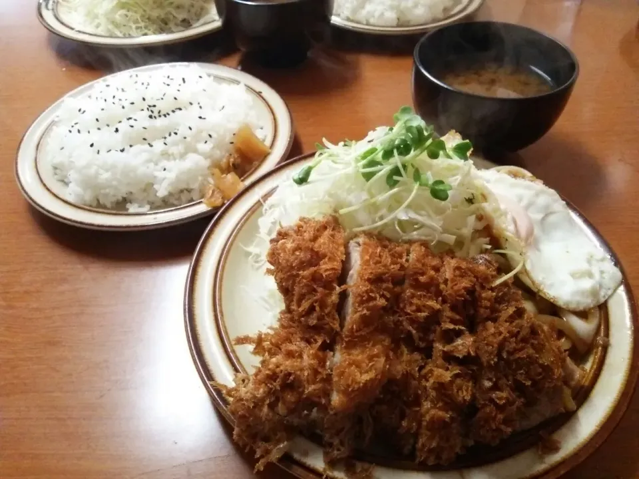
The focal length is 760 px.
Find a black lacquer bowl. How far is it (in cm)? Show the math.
Pixel: (483, 109)
Endpoints: (413, 76), (571, 90)
Span in pixels = √((571 - 413)² + (90 - 76)²) = 159 px
Actual span ≈ 11.0 cm
Depth = focal length · actual span / span in pixels = 760 · 11.0 / 159 = 52.6 cm
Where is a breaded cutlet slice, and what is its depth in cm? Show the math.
Pixel: (293, 342)
Endpoints: (261, 468), (325, 218)
Span in pixels = √((325 - 261)² + (468 - 218)²) = 258 px
Actual span ≈ 13.0 cm
Depth = focal length · actual span / span in pixels = 760 · 13.0 / 258 = 38.3 cm
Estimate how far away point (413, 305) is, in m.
0.38
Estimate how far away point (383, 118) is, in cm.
62.0
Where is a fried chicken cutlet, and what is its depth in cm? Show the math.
Pixel: (393, 350)
Endpoints: (255, 339), (564, 363)
Span in pixels = √((564 - 255)² + (363 - 339)²) = 310 px
Actual span ≈ 15.4 cm
Depth = focal length · actual span / span in pixels = 760 · 15.4 / 310 = 37.8 cm
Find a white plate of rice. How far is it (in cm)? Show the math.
Pixel: (145, 145)
Endpoints: (19, 183), (285, 103)
Span in pixels = √((285 - 19)² + (183 - 103)²) = 278 px
Actual span ≈ 20.7 cm
Depth = focal length · actual span / span in pixels = 760 · 20.7 / 278 = 56.6 cm
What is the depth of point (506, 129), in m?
0.51
